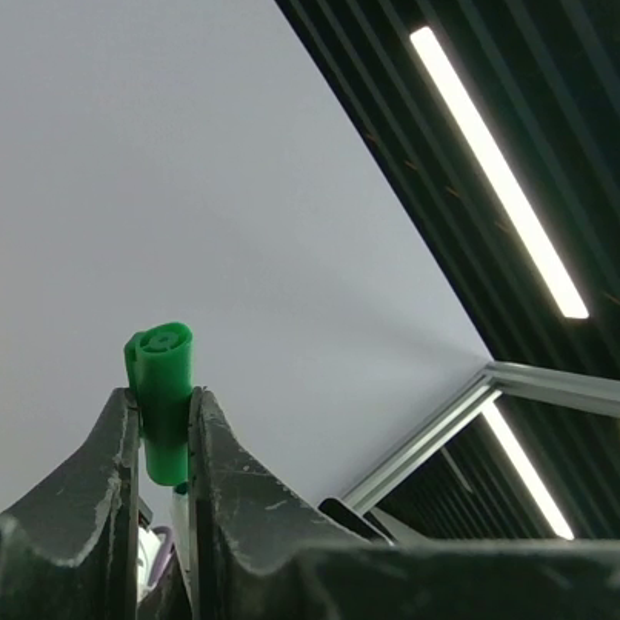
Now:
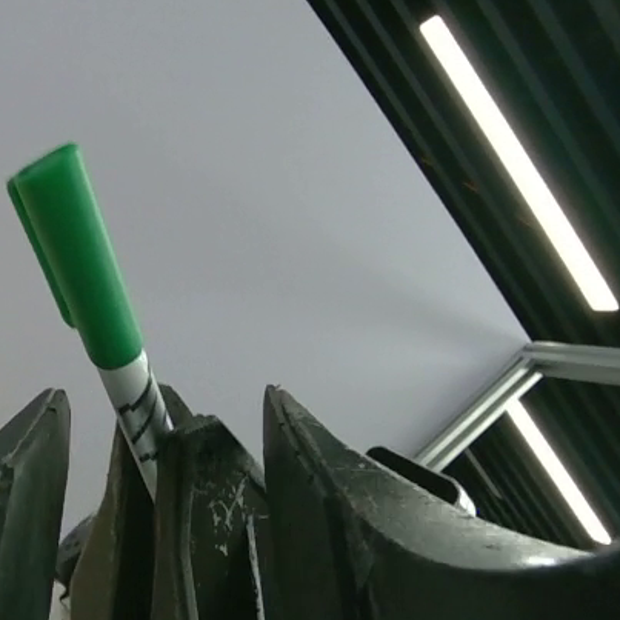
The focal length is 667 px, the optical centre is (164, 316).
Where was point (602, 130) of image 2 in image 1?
[578, 144]
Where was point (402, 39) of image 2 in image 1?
[391, 44]
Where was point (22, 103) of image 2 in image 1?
[23, 126]
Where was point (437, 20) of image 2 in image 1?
[425, 29]
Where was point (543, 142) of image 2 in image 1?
[523, 153]
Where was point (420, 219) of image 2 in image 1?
[394, 243]
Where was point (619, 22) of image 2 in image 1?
[598, 42]
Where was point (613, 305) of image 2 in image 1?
[583, 312]
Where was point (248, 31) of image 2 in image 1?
[239, 62]
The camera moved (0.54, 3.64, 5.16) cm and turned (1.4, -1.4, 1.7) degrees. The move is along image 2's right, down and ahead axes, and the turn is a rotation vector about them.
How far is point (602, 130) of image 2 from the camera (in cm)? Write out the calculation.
Same point in image 1: (578, 144)
Lens distortion: small
Without the rotation = (578, 144) rotated by (-1.4, 1.4, -1.7) degrees = (593, 146)
Shift in y = 146 − 130 = 16 px
Pixels from centre = 146 − 316 = -170 px
Depth = (focal length × move down − pixels from centre × move ahead) ÷ shift = (667 × 3.64 − (-170) × 5.16) ÷ 16 = (2427.88 − (-877.2)) ÷ 16 = 3305.08 ÷ 16 = 206.6 cm
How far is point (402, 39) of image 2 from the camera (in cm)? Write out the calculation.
Same point in image 1: (391, 44)
Lens distortion: small
Without the rotation = (391, 44) rotated by (-1.4, 1.4, -1.7) degrees = (399, 54)
Shift in y = 54 − 39 = 15 px
Pixels from centre = 54 − 316 = -262 px
Depth = (focal length × move down − pixels from centre × move ahead) ÷ shift = (667 × 3.64 − (-262) × 5.16) ÷ 15 = (2427.88 − (-1351.92)) ÷ 15 = 3779.8 ÷ 15 = 252.0 cm
